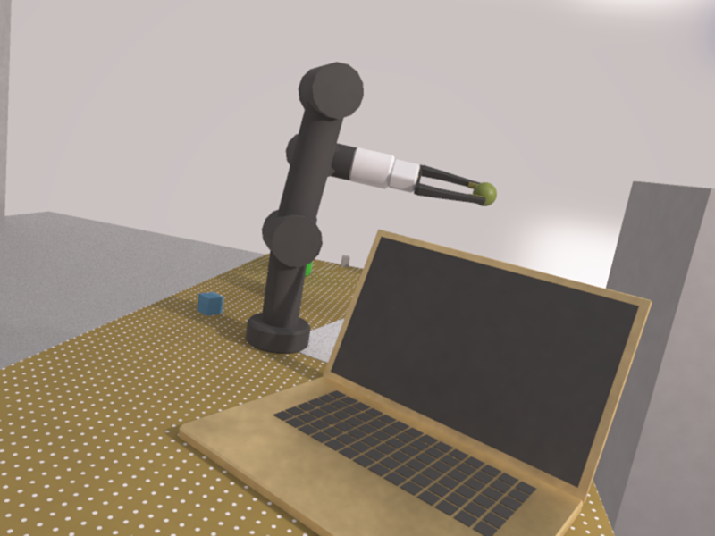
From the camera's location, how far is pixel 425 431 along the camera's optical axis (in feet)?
2.134

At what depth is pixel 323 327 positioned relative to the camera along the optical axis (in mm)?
991

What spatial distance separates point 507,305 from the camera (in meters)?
0.653

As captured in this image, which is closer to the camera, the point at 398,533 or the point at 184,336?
the point at 398,533

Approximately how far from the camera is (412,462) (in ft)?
1.901

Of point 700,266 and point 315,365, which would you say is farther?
point 700,266

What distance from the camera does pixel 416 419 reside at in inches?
26.55

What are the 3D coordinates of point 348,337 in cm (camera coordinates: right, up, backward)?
(-1.2, -9.2, -75.4)

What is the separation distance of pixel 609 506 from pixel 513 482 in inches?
64.00

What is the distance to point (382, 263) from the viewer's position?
0.757 m

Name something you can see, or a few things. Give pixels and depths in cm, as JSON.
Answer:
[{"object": "ball", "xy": [485, 192], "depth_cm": 92.1}, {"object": "cube", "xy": [210, 304], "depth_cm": 95.6}, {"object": "laptop", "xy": [441, 402], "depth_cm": 66.3}]

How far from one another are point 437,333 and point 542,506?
0.734 ft

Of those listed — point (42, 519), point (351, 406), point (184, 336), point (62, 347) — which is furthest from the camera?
point (184, 336)

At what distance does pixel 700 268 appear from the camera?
5.439 feet

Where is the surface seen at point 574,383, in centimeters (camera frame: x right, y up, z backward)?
(22.6, -12.1, -59.4)

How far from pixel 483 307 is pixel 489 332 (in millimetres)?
30

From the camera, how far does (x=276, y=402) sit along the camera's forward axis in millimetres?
663

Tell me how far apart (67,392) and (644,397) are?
1719 mm
